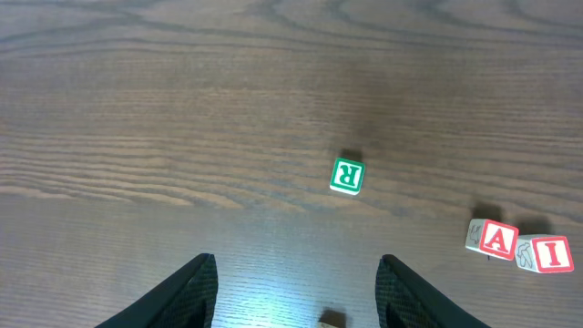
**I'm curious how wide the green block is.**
approx. 0.029 m

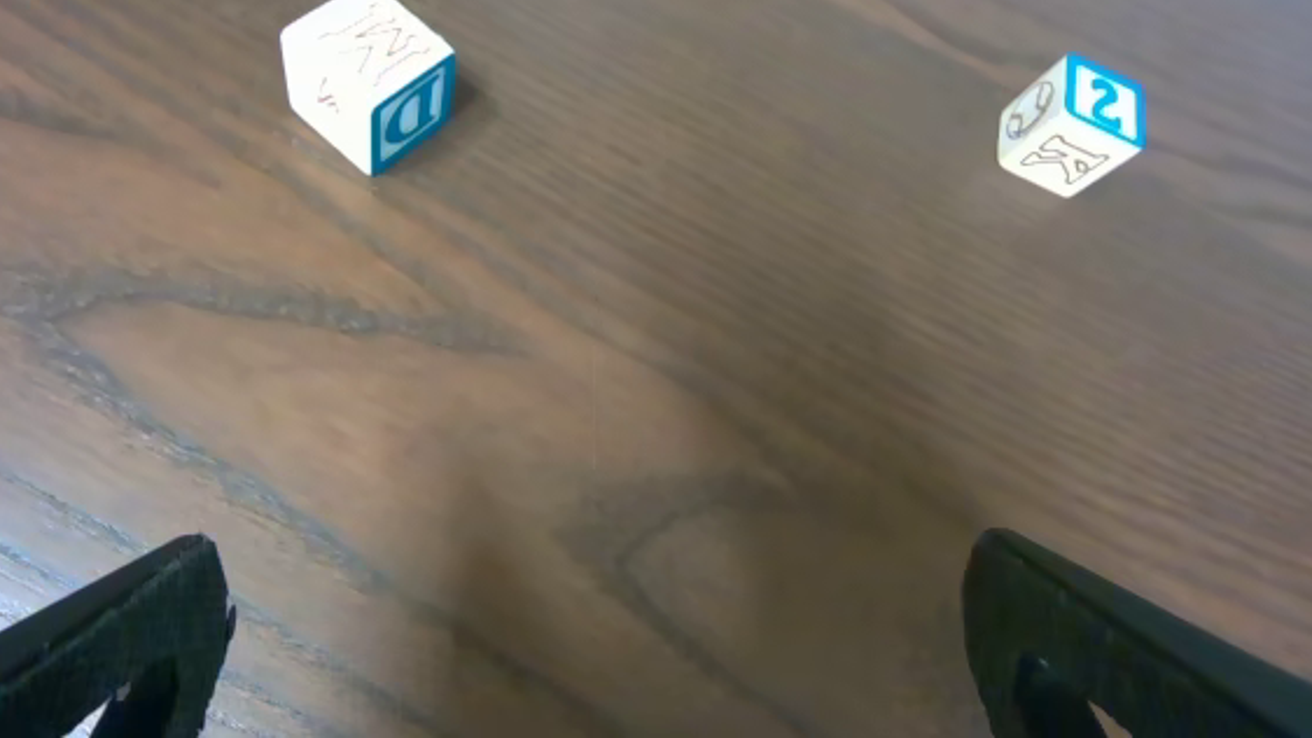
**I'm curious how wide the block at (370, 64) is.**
approx. 0.041 m

